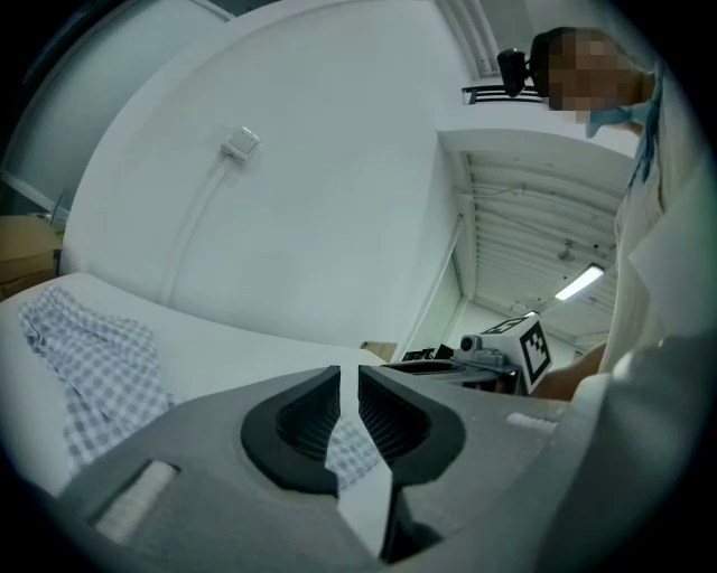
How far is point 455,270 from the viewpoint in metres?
3.12

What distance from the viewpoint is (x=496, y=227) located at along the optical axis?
1.85m

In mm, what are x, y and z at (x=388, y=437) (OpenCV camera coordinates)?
(17, 82, 71)

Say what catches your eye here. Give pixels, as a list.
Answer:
- pants [94, 364]

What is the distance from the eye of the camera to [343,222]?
71.1 centimetres

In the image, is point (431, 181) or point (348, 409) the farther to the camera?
point (431, 181)

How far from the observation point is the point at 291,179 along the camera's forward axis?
0.50 meters

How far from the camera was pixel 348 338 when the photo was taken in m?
0.99

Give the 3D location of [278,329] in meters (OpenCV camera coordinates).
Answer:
(-0.313, 0.183, 0.640)

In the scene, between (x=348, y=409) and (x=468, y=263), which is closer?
(x=348, y=409)

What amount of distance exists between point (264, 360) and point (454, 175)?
6.507ft

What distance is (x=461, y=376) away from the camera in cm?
12.8

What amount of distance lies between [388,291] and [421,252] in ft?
1.63

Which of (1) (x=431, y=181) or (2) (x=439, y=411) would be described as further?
(1) (x=431, y=181)

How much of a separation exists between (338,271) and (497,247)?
108.64 inches

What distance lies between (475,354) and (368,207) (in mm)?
773

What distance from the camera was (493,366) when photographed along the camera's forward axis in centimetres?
13.0

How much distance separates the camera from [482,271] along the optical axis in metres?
3.05
